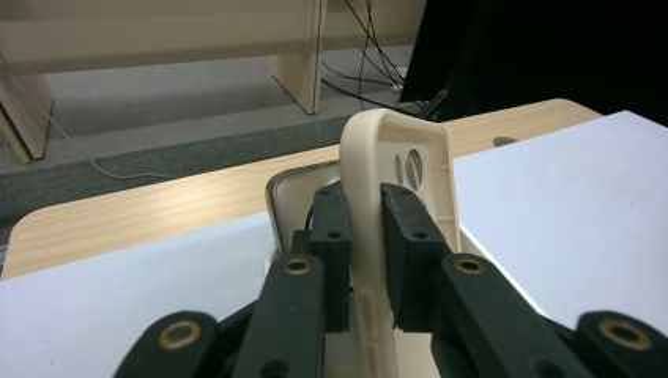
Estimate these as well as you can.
What's the camera depth reading for pixel [235, 158]?
[1] 10.3 feet
[2] 4.8 feet
[3] 22.2 feet
[4] 47.6 feet

2

the depth at pixel [237, 139]?
[1] 10.9 feet
[2] 5.2 feet

2

Checking: how far is pixel [152, 147] from my camera right now?
[1] 7.1 feet
[2] 3.3 feet
[3] 10.4 feet
[4] 4.8 feet

4

Depth to pixel [134, 326], please.
[1] 0.2 feet
[2] 0.4 feet
[3] 0.7 feet
[4] 0.1 feet

3

Tell me the distance from the camera to pixel [104, 128].
[1] 3.1 feet
[2] 14.0 feet
[3] 8.4 feet
[4] 5.1 feet

4

Determine whether pixel [129, 282] is located at a distance greater than 1 foot from the camera.
[1] Yes
[2] No

2

From where this photo was taken, how far away is pixel [347, 21]?
[1] 2.6 feet
[2] 20.0 feet
[3] 5.1 feet
[4] 10.1 feet

3

